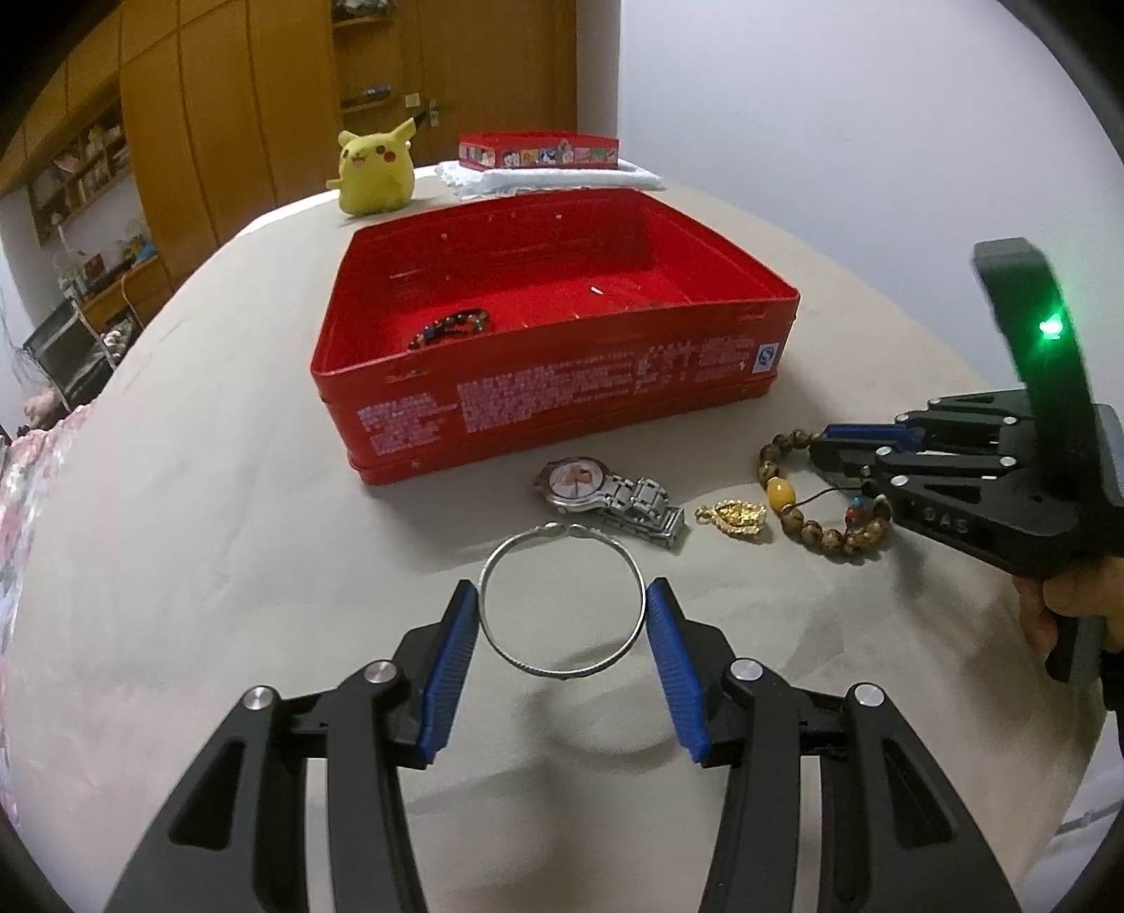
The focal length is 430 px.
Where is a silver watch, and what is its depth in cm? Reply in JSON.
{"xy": [575, 483], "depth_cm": 18.8}
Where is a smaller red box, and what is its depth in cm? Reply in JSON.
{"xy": [482, 150], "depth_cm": 58.2}
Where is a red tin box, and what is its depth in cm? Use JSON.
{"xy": [563, 340], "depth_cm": 17.2}
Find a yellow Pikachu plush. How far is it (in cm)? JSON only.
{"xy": [376, 166], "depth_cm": 47.1}
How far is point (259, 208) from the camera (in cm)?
134.8
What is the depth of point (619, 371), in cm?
19.4
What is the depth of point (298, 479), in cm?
20.1
